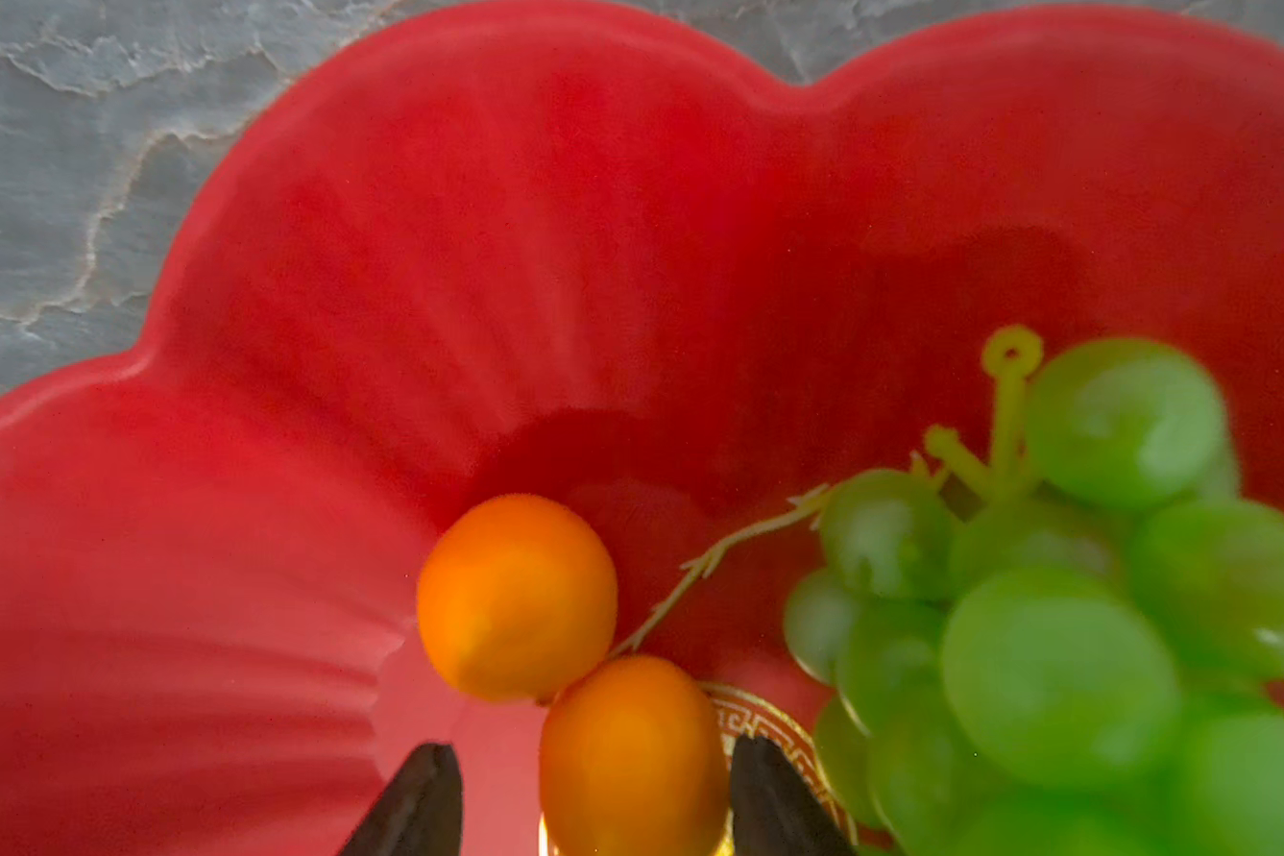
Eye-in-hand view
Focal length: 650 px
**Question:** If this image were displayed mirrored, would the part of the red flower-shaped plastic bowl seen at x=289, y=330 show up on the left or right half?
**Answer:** right

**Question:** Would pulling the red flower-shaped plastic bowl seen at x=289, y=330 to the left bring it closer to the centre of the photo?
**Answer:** no

